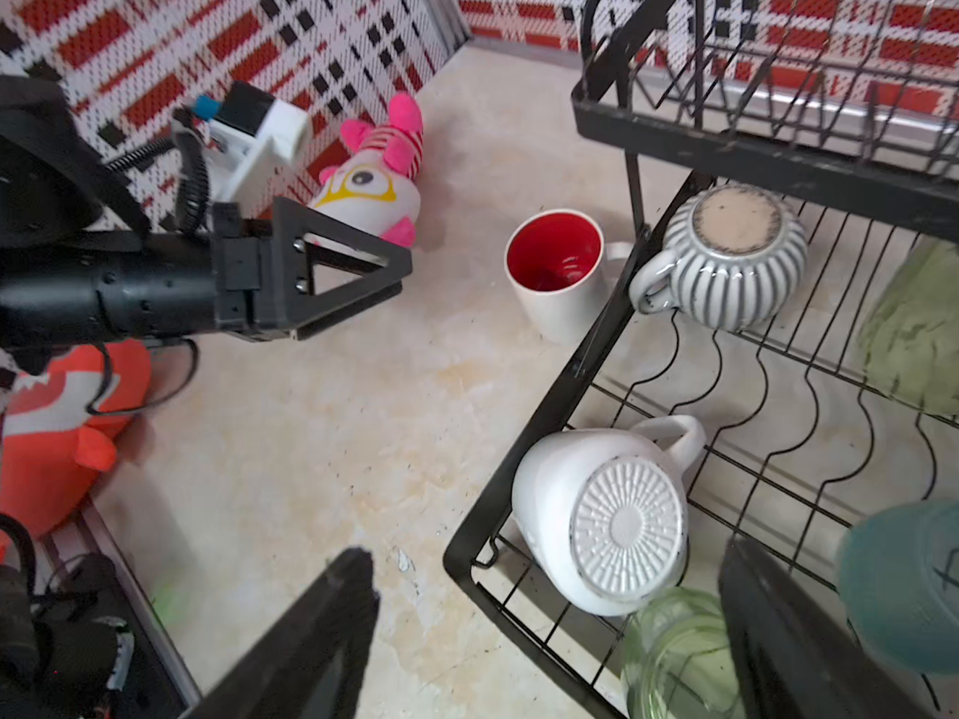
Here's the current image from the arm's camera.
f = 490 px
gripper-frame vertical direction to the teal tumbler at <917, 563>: down
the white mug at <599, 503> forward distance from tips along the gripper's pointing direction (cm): 13
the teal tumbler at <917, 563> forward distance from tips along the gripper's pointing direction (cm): 9
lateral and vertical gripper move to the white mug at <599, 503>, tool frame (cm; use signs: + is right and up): 3, -12
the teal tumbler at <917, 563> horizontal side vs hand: right
